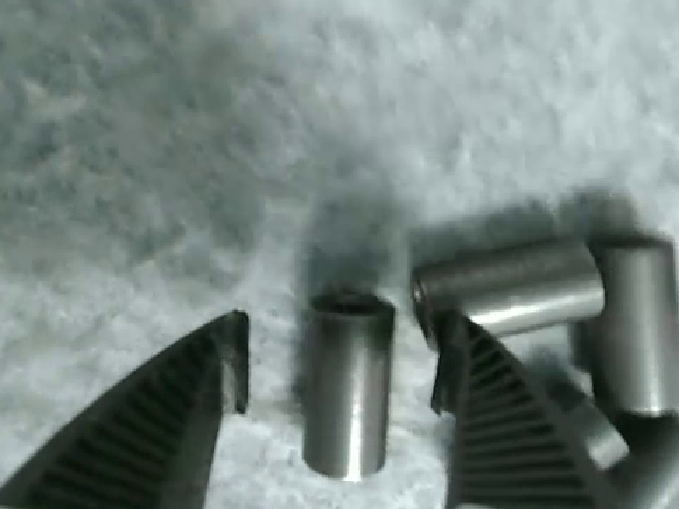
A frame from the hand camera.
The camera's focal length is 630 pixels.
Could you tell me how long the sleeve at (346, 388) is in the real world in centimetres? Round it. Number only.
3
